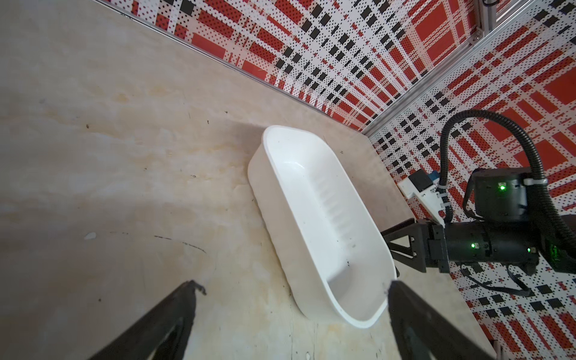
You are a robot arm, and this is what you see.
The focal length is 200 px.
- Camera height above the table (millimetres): 197
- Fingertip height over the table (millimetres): 115
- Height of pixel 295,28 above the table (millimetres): 115
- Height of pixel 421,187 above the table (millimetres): 133
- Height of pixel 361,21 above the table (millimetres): 214
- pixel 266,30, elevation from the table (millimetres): 77
